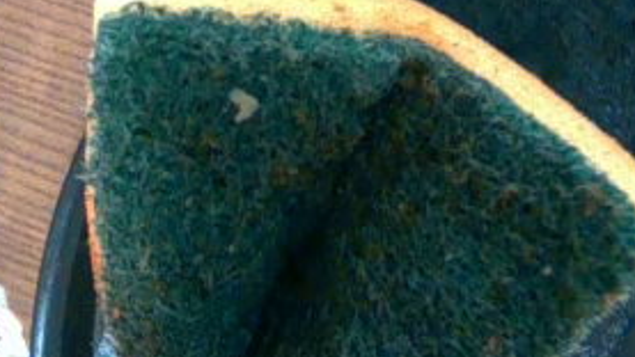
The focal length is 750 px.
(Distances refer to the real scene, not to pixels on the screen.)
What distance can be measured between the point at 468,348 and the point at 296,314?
1.7 centimetres

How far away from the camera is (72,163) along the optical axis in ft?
0.725

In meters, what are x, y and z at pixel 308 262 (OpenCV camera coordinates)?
(-0.001, 0.008, 0.076)

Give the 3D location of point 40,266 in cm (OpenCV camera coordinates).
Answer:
(-8.2, 2.6, 21.2)

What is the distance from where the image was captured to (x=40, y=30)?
22.7 cm

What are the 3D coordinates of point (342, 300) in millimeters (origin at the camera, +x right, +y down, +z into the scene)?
(2, 12, 73)

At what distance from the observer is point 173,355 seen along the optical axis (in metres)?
0.072

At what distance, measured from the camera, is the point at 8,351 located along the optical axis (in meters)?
0.227

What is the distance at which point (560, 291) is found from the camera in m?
0.067

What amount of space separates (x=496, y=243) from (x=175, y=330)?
3.1cm

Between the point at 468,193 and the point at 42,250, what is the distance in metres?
0.191

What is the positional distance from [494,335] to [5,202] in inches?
7.67

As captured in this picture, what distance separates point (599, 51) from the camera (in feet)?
0.842

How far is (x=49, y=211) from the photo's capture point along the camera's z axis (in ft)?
0.749

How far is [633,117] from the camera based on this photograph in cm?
25.9

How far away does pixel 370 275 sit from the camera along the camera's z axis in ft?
0.237
